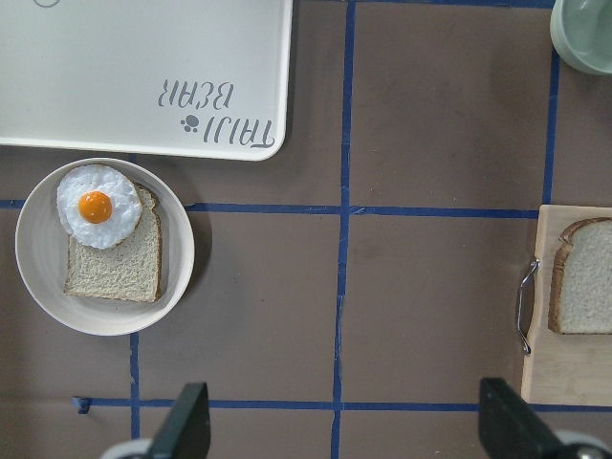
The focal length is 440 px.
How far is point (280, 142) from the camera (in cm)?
49.9
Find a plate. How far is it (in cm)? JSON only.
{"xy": [41, 238], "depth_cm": 49.9}
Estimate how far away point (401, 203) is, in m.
0.52
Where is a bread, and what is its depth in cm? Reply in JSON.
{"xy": [580, 286], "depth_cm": 50.6}
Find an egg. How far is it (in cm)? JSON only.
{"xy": [98, 203], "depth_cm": 47.5}
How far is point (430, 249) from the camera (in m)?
0.52
